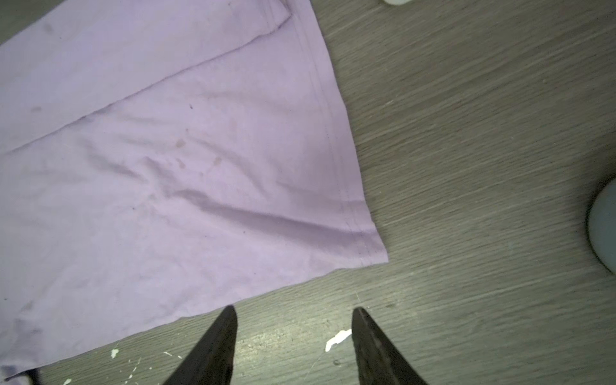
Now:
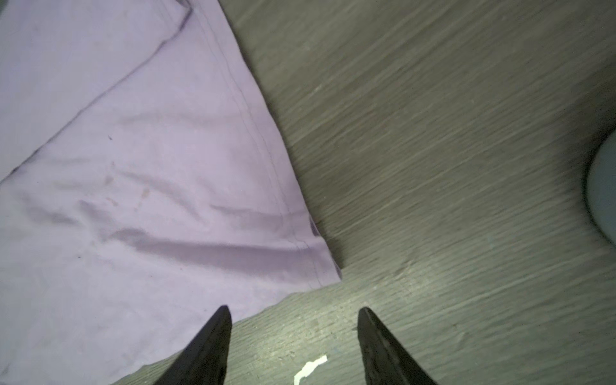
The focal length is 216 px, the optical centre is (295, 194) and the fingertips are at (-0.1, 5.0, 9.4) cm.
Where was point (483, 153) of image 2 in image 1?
[515, 179]
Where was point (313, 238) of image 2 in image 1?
[367, 224]
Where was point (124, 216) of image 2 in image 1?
[189, 178]
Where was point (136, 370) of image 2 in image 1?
[172, 321]
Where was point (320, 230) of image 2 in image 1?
[373, 219]
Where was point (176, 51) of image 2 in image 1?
[268, 46]
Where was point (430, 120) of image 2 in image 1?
[477, 146]
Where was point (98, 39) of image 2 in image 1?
[198, 21]
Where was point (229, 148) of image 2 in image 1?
[303, 137]
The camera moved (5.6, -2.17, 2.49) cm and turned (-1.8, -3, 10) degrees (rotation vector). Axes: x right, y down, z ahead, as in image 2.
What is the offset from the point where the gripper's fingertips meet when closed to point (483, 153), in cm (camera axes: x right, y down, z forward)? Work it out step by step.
Same point in image 1: (515, 179)
Lens distortion: small
Without the rotation = (515, 179) rotated by (1.8, 3, -10) degrees = (534, 130)
Disparity in x = 534 - 483 = 51 px
Pixels from centre = 534 - 295 = 239 px
Depth = (focal length * move right - pixels from centre * move ahead) / disparity = (216 * 5.6 - 239 * 2.49) / 51 = (1209.6 - 595.11) / 51 = 614.49 / 51 = 12.0 cm
Right of the camera ≈ 10.5 cm
Down from the camera ≈ -2.1 cm
From the fingertips = (right, down, depth) - fingertips = (10.5, -2.1, 12.0) - (-0.1, 5.0, 9.4) = (10.6, -7.1, 2.6) cm
Is that point where the fingertips would close? no
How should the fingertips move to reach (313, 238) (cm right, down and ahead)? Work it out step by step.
Same point in image 1: (367, 224)
Lens distortion: small
Without the rotation = (367, 224) rotated by (1.8, 3, -10) degrees = (383, 204)
Disparity in x = 383 - 313 = 70 px
Pixels from centre = 383 - 295 = 88 px
Depth = (focal length * move right - pixels from centre * move ahead) / disparity = (216 * 5.6 - 88 * 2.49) / 70 = (1209.6 - 219.12) / 70 = 990.48 / 70 = 14.1 cm
Right of the camera ≈ 1.2 cm
Down from the camera ≈ 2.7 cm
From the fingertips = (right, down, depth) - fingertips = (1.2, 2.7, 14.1) - (-0.1, 5.0, 9.4) = (1.3, -2.3, 4.7) cm
Is that point where the fingertips would close? no
